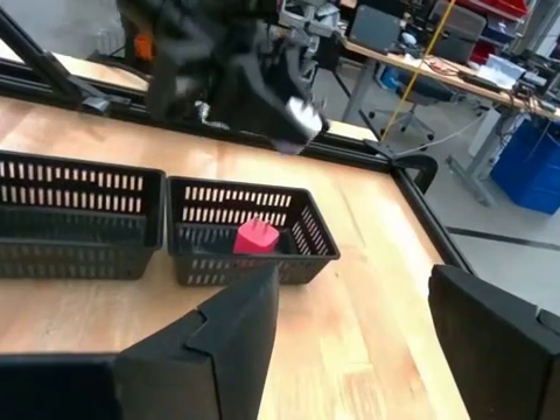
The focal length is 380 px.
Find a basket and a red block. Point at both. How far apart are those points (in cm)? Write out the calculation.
Basket: at (48, 217), depth: about 33.8 cm
Red block: at (258, 237), depth: about 34.9 cm
Difference in the image plane: about 19.1 cm
Depth difference = 34.9 - 33.8 = 1.1 cm
Straight-line distance = sqrt(difference in the image plane^2 + depth difference^2) = sqrt(19.1^2 + 1.1^2) = 19.1 cm
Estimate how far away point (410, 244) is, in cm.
50.2
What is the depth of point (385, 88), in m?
3.68
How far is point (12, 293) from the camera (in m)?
0.28
